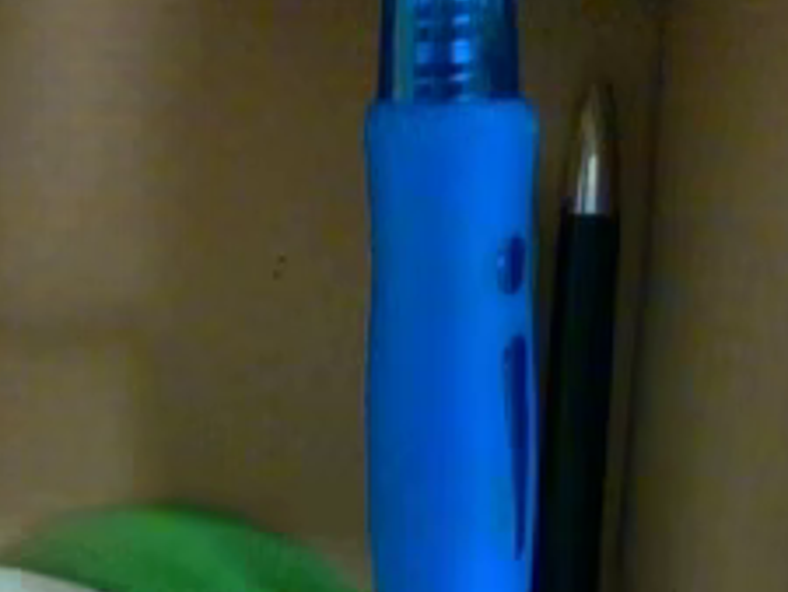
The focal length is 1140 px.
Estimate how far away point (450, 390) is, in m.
0.078
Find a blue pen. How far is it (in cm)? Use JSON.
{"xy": [450, 117], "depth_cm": 7.4}
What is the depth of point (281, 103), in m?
0.173
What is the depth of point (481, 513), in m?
0.080
